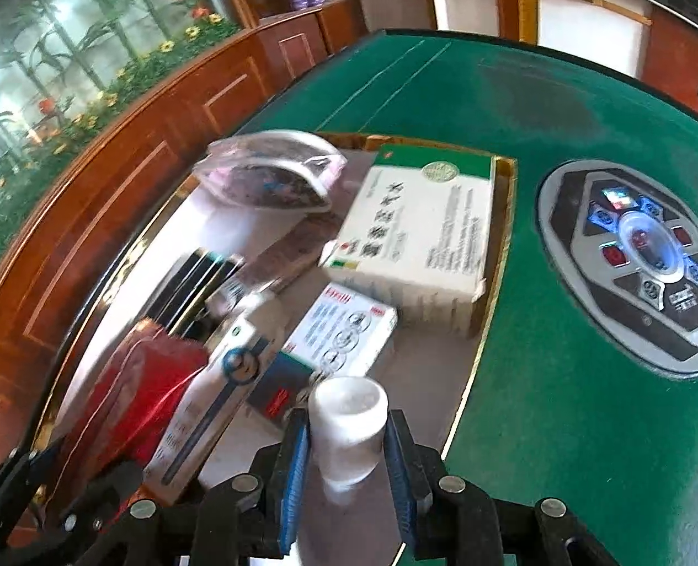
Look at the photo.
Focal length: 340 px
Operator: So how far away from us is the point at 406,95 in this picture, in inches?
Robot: about 12.8 in
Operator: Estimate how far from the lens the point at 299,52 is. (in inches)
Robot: about 44.0 in
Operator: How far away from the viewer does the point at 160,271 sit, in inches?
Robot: about 9.1 in
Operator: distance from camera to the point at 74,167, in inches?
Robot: about 24.3 in
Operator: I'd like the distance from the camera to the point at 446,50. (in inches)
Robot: about 15.9 in
